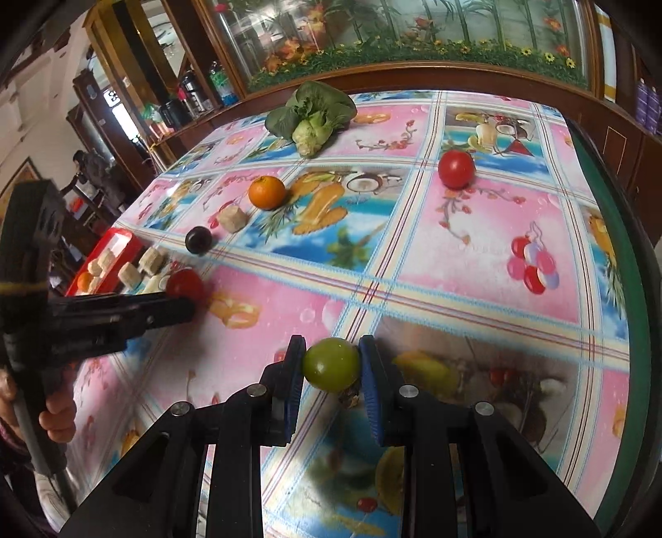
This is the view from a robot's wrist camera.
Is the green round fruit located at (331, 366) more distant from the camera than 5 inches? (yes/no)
No.
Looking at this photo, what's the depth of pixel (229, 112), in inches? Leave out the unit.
45.8
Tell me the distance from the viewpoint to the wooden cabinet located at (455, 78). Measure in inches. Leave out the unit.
26.2
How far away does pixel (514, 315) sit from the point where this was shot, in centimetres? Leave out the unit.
10.9
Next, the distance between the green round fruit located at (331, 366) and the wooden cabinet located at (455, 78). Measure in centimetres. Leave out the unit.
109.1
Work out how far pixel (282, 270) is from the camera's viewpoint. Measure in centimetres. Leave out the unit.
17.6
